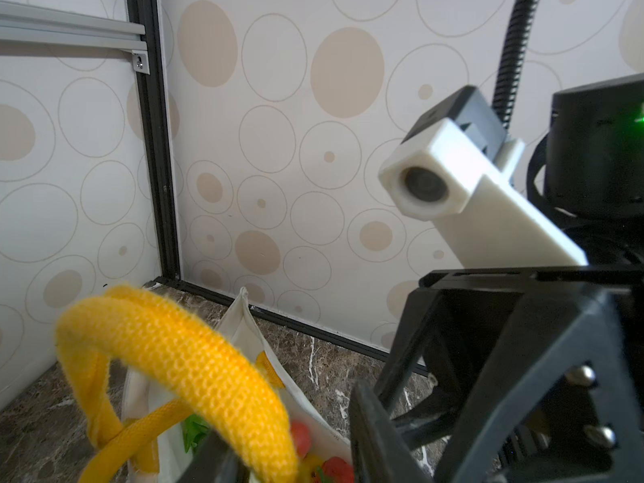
Q: State whether the yellow woven fabric strap handle located at [129, 325] appears left or right of the gripper.
1: right 2: left
A: 2
Q: How far up or down in the gripper frame must the TCP shift to be aligned with the yellow woven fabric strap handle located at [129, 325]?
1: up 1.6 in 2: down 1.6 in
A: 1
Q: How far should you strafe to line up with the small red fruit located at [336, 468]?
1: left 1.5 in 2: right 1.5 in
A: 2
Q: you need to point at the small red fruit located at [336, 468] - up or down in your camera picture?
1: up 2: down
A: 2
Q: Tell me the along-axis distance from the gripper's tips to the small red fruit located at [336, 468].
1: 2.5 in 2: 3.7 in 3: 8.0 in 4: 5.4 in
A: 2
